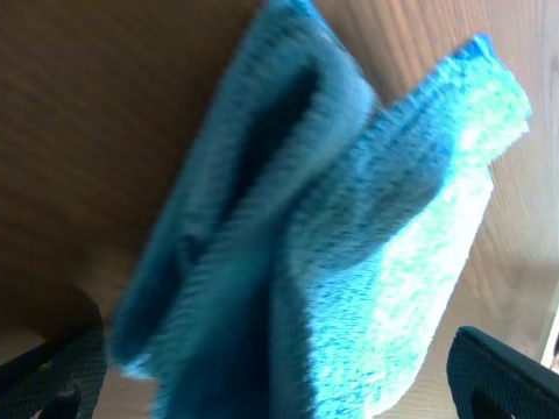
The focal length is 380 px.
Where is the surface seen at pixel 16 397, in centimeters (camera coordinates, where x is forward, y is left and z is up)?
(6.4, 4.6, -3.3)

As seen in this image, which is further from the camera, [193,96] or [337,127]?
[193,96]

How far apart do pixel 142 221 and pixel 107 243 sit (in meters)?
0.01

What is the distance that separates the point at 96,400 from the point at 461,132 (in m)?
0.11

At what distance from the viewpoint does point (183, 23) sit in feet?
0.31

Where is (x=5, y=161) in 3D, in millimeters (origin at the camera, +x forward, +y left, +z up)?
(75, 56, 10)

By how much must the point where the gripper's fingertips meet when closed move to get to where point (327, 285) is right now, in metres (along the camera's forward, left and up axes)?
(0.006, -0.016, 0.014)

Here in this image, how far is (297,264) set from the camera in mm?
86

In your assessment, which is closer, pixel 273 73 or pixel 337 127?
pixel 337 127

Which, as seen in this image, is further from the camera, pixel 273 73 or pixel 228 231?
pixel 273 73

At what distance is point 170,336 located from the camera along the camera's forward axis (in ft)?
0.27

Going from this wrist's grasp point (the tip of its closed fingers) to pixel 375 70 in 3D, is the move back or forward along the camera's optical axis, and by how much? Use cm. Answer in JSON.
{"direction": "forward", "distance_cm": 6.8}

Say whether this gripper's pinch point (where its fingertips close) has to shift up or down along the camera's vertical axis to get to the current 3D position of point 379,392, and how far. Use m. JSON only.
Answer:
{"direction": "down", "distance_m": 0.034}

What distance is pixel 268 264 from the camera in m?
0.09

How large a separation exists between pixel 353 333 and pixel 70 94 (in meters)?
0.10

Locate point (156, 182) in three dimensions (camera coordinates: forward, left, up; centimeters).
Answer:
(10.0, 3.3, 0.7)

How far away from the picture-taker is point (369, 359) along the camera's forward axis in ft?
0.44

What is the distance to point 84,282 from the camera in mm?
92

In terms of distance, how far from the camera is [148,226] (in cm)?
10.2

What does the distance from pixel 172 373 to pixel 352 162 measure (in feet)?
0.20

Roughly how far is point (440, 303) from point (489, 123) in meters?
0.10

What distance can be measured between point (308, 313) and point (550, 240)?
0.73 meters

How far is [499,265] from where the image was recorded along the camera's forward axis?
0.42 meters

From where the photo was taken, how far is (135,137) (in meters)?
0.09

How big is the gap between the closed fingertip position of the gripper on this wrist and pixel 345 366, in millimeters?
41
